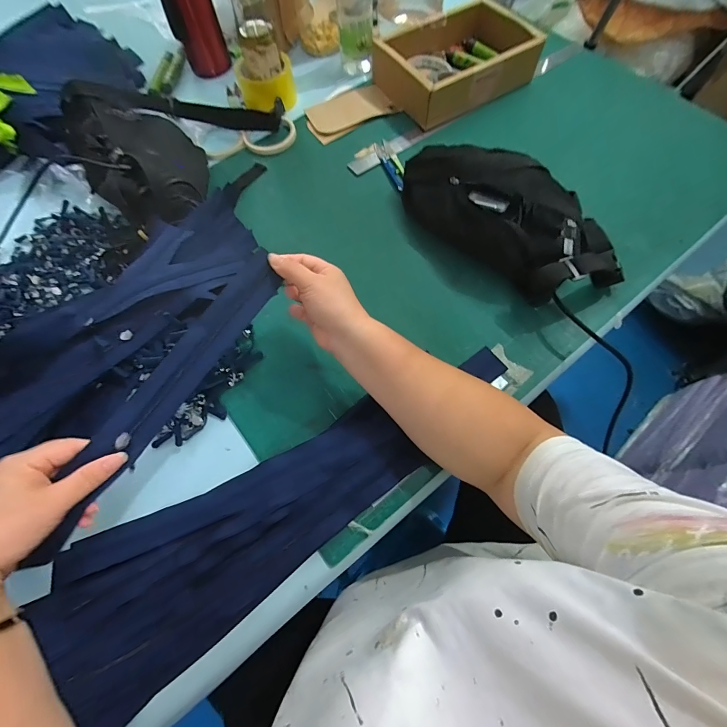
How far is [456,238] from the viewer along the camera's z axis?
0.485 metres

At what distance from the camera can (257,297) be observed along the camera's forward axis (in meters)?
0.378

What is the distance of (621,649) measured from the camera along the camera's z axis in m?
0.182

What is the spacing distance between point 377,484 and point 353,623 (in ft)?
0.489

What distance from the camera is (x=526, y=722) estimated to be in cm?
19.3

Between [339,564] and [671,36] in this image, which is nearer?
[339,564]

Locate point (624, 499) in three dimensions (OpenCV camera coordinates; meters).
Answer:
(0.181, 0.094, 0.246)

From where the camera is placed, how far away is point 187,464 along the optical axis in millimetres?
412

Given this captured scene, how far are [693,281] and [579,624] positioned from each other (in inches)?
49.84

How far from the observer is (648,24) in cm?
107.5

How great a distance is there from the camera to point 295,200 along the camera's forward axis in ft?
1.840

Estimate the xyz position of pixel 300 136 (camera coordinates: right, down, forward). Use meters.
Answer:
(-0.108, -0.389, 0.611)

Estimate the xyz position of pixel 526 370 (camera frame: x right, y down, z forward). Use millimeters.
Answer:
(198, 8, 432)

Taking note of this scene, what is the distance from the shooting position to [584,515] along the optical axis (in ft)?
0.845

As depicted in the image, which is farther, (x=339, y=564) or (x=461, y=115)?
(x=461, y=115)

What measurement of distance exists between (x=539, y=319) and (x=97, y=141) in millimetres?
696

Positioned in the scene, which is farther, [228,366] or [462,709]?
[228,366]

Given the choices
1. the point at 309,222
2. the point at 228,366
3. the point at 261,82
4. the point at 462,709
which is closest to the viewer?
the point at 462,709

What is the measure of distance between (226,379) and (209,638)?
26.4 cm

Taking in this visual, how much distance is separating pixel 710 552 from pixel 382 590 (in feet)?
1.044

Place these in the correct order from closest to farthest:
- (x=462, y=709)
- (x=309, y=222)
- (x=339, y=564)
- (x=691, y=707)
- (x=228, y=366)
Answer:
(x=691, y=707) < (x=462, y=709) < (x=339, y=564) < (x=228, y=366) < (x=309, y=222)

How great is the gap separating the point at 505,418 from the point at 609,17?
1.444m

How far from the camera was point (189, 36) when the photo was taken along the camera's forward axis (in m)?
0.632
